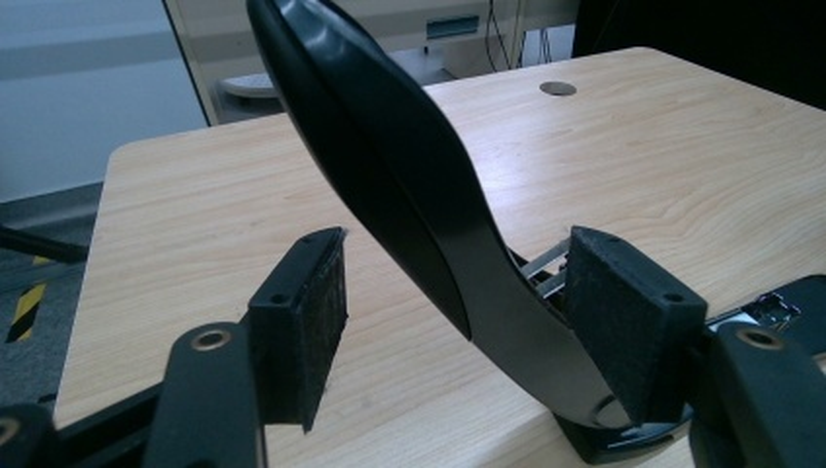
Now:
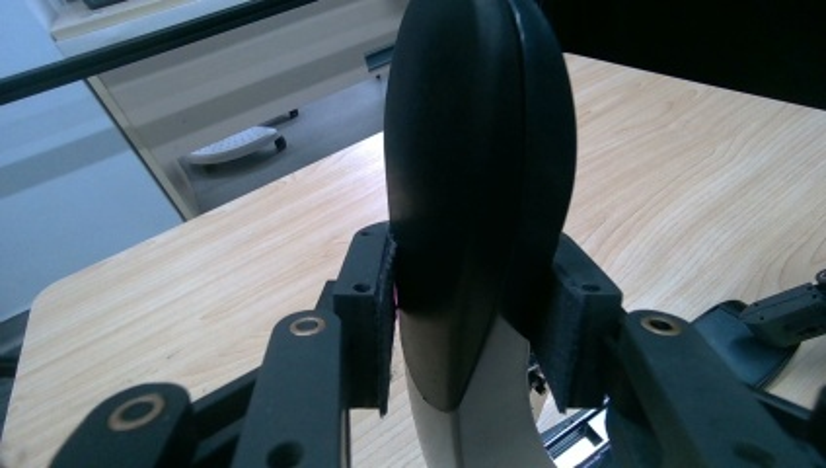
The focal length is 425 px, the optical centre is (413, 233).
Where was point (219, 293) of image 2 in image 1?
[303, 180]
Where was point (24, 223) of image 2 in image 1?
[62, 106]
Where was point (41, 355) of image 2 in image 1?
[123, 199]
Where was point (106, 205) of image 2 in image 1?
[144, 108]
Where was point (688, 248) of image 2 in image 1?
[775, 229]
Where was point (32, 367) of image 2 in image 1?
[114, 207]
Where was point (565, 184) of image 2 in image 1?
on the gripper
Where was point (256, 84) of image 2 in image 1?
hidden
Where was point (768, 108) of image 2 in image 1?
out of view
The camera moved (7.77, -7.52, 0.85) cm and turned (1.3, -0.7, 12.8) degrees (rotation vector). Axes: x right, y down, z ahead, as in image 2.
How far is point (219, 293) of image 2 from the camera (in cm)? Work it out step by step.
Same point in image 1: (303, 180)
Lens distortion: small
Without the rotation = (303, 180) rotated by (-1.3, 0.7, -12.8) degrees = (301, 215)
Disparity in x = 301 - 219 = 82 px
Pixels from centre = 301 - 413 = -112 px
Depth = (focal length × move right - pixels from centre × move ahead) / disparity = (425 × 7.77 - (-112) × 0.85) / 82 = (3302.25 - (-95.2)) / 82 = 3397.45 / 82 = 41.4 cm
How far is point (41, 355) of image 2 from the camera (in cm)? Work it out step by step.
Same point in image 1: (123, 199)
Lens distortion: small
Without the rotation = (123, 199) rotated by (-1.3, 0.7, -12.8) degrees = (131, 273)
Disparity in x = 131 - 41 = 90 px
Pixels from centre = 131 - 413 = -282 px
Depth = (focal length × move right - pixels from centre × move ahead) / disparity = (425 × 7.77 - (-282) × 0.85) / 90 = (3302.25 - (-239.7)) / 90 = 3541.95 / 90 = 39.4 cm
